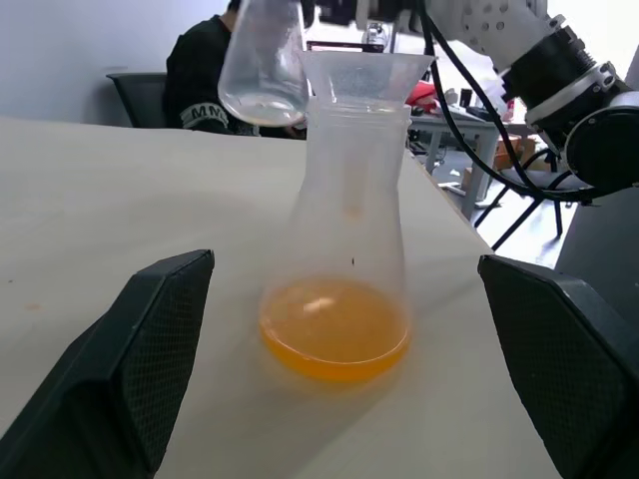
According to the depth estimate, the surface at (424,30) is 30 cm from the camera.
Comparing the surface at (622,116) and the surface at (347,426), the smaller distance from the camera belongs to the surface at (347,426).
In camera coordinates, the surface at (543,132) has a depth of 32 cm.
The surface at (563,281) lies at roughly 7 cm from the camera.
